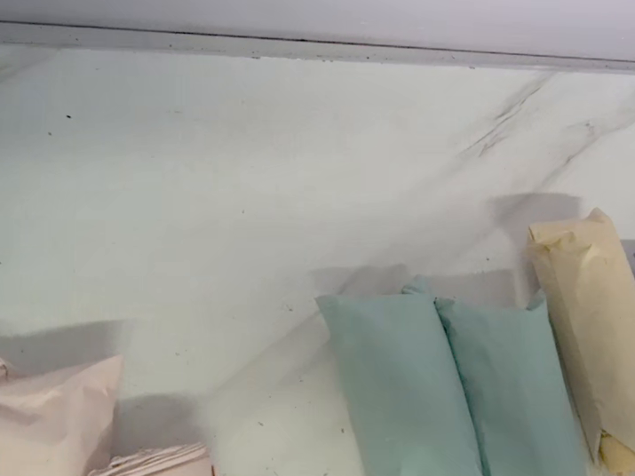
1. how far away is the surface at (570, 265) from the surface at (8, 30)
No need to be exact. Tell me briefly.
~0.40 m
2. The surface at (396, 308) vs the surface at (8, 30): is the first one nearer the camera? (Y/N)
Y
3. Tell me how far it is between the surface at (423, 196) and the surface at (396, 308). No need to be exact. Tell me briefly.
Roughly 0.10 m.
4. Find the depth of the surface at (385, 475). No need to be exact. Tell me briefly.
Maybe 0.33 m.
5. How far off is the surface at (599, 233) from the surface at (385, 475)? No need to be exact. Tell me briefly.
About 0.21 m, straight-line.
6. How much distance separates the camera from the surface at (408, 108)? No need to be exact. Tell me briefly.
The surface at (408, 108) sits about 0.46 m away.
